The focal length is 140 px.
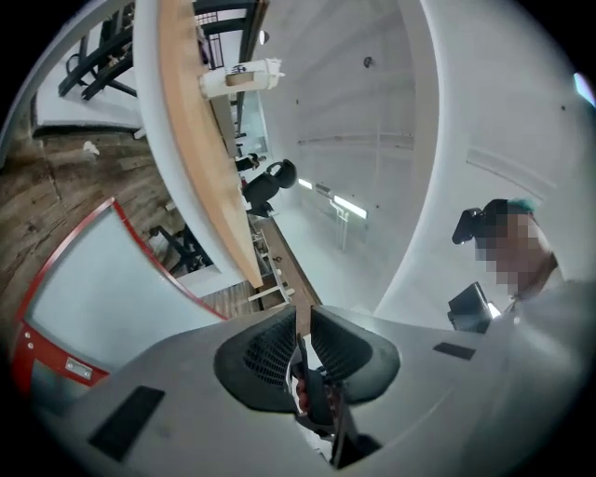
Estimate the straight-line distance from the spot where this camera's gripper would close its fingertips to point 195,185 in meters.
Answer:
0.222

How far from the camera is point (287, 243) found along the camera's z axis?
478.2 cm

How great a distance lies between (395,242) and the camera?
4.935ft

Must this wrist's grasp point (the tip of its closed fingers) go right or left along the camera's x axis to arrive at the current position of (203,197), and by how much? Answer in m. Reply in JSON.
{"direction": "left", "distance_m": 0.160}

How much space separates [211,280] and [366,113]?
12.269 ft

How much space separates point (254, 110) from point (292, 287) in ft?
23.261

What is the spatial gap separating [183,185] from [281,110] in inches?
263.47

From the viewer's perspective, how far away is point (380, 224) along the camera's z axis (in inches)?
123.70

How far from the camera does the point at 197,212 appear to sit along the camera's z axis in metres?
0.205

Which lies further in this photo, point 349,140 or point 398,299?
point 349,140

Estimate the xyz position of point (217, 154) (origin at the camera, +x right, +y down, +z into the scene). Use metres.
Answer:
(-0.232, -0.232, 0.322)

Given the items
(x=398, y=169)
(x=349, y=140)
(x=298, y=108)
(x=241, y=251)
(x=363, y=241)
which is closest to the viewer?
(x=241, y=251)

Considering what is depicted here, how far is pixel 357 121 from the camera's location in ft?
8.477

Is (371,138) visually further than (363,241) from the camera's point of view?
No

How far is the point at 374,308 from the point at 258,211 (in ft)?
8.958

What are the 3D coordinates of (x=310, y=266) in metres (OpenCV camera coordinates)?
(0.249, 0.807, 3.871)

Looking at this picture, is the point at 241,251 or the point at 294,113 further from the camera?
the point at 294,113

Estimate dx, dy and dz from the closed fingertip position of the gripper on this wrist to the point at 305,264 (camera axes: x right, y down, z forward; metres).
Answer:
(0.114, 0.693, 3.861)

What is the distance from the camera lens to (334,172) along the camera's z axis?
4145 mm

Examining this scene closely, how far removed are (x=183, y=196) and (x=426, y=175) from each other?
1517mm

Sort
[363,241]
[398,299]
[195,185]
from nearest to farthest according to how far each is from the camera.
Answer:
[195,185] < [398,299] < [363,241]

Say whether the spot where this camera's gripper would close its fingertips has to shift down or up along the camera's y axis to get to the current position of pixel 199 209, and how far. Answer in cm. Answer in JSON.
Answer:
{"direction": "up", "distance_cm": 10.1}

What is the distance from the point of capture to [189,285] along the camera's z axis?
288 mm

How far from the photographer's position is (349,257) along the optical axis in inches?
154.92

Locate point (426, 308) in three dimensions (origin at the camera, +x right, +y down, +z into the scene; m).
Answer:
(2.661, 1.520, 2.242)

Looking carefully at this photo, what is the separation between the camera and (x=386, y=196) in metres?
2.739

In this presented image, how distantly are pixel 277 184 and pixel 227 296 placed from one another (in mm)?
1725
